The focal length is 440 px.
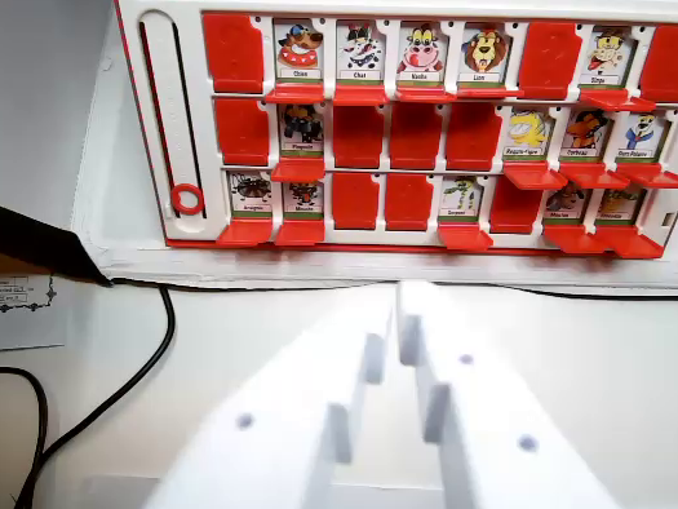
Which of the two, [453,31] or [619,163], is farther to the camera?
[619,163]

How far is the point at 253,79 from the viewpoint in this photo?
0.760 feet

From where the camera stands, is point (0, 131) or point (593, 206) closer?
point (0, 131)

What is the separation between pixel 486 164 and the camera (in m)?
0.251

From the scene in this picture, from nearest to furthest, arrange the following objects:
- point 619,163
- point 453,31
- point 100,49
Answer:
point 453,31, point 619,163, point 100,49

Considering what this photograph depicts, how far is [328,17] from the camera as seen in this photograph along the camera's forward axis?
218mm

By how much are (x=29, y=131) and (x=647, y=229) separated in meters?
0.359

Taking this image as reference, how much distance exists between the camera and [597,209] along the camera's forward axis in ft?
0.868

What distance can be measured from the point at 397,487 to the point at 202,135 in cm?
22.7

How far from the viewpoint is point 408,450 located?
26.5 cm

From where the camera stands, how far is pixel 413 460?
0.861 ft

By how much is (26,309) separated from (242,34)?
220mm

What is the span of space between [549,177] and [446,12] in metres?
0.104

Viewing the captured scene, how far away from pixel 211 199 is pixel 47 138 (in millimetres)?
102

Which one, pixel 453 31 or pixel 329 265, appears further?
pixel 329 265

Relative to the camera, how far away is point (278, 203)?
270 mm

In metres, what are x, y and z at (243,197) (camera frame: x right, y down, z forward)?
(-0.058, -0.035, 0.271)

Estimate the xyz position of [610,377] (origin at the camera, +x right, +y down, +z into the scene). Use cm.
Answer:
(16.6, 7.6, 27.3)

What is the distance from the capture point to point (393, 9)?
0.212m

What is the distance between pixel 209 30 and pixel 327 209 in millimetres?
112

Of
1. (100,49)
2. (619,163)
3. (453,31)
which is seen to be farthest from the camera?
(100,49)

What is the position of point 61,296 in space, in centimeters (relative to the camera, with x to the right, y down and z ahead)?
(-18.0, 2.7, 29.4)

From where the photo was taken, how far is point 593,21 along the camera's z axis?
0.214m
